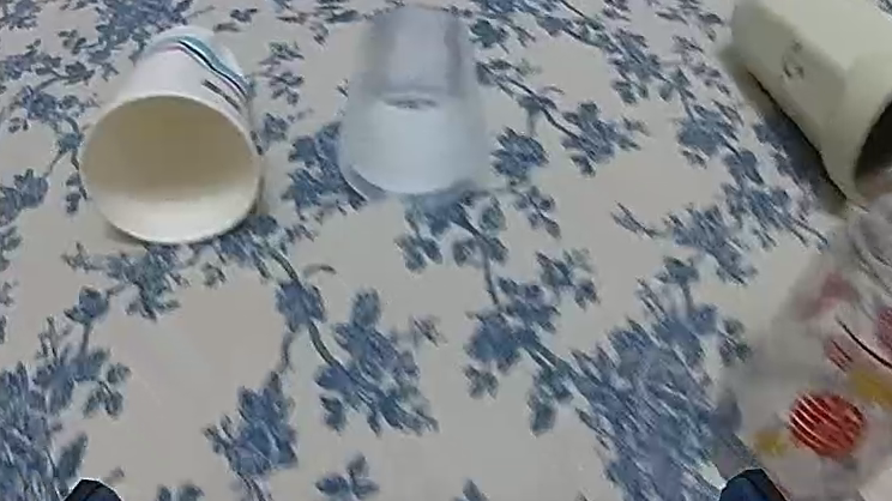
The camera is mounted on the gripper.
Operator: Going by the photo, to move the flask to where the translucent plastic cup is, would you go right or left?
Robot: Left.
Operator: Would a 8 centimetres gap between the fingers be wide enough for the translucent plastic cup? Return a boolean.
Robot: True
